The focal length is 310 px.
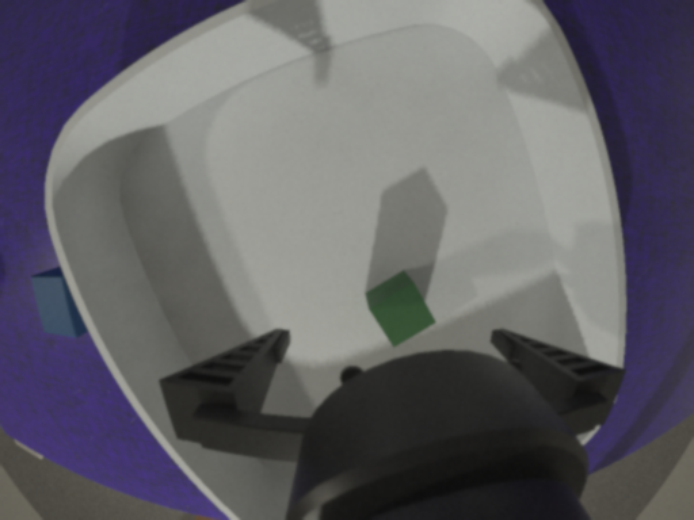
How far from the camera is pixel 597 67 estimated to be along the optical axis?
147 mm

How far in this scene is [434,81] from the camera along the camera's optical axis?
15.0 cm

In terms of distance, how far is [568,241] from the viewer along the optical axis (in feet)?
0.494

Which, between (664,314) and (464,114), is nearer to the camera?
(464,114)

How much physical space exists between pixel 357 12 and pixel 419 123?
0.068 m

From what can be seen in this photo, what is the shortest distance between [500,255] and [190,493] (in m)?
0.339

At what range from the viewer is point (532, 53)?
0.112 m

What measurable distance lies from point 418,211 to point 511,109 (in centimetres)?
8.8

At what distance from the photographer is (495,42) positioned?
0.132 metres

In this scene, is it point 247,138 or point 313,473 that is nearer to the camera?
point 313,473

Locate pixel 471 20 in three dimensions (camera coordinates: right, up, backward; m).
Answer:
(0.069, 0.133, -0.128)

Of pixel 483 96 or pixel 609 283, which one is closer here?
pixel 609 283

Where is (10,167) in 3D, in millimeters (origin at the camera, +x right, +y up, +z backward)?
(-299, 82, -150)

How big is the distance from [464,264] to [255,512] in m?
0.215

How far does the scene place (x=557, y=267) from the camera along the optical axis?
0.171 metres

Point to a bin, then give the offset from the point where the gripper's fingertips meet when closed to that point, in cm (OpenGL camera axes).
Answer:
(334,201), offset (-2.6, 6.3, -4.0)

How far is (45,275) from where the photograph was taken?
131 mm

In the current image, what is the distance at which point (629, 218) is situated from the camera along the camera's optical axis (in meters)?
0.171

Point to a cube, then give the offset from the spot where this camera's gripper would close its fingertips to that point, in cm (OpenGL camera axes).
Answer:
(399, 308), offset (0.6, 0.8, -2.6)
